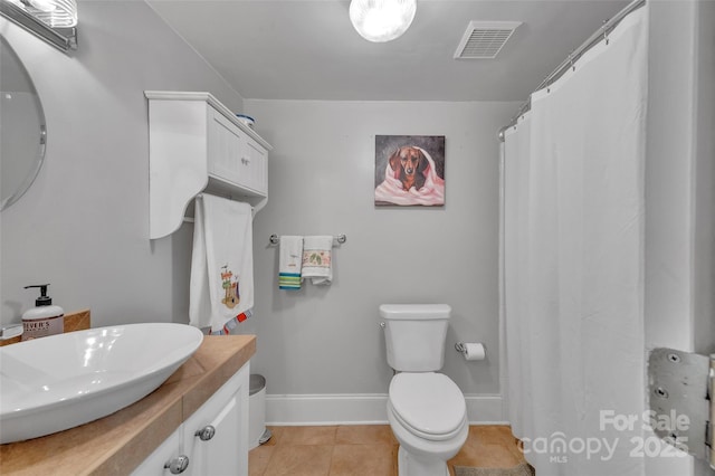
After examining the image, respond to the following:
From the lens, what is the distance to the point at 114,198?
39.9 inches

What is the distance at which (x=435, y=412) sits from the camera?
130 centimetres

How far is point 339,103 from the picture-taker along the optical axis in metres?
1.92

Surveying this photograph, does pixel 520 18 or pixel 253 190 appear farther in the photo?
pixel 253 190

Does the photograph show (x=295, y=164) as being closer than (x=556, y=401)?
No

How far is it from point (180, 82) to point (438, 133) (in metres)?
1.45

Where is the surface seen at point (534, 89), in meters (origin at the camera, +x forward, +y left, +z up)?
(1.77, -1.06, 0.88)

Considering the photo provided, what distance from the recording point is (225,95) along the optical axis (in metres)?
1.70

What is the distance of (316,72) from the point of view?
5.26 ft

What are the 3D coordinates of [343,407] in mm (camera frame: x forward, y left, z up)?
(1913, 90, -1089)

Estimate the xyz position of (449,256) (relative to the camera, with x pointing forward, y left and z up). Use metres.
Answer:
(1.94, -0.60, -0.12)

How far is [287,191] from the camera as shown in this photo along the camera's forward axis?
193 cm

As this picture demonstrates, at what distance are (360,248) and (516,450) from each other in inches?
56.8

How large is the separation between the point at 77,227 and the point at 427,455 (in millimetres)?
1472

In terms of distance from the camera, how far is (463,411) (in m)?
1.30

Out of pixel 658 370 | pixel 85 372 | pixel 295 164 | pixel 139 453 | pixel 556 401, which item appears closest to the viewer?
pixel 658 370

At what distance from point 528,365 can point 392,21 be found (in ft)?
4.94

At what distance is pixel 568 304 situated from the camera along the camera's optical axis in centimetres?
103

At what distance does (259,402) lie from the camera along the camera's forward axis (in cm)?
172

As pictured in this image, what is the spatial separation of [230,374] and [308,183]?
1.32m

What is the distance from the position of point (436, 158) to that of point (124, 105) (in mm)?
1590

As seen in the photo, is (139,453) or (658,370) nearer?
(658,370)

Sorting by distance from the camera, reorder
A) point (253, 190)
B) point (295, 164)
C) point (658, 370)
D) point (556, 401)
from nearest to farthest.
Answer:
point (658, 370) < point (556, 401) < point (253, 190) < point (295, 164)
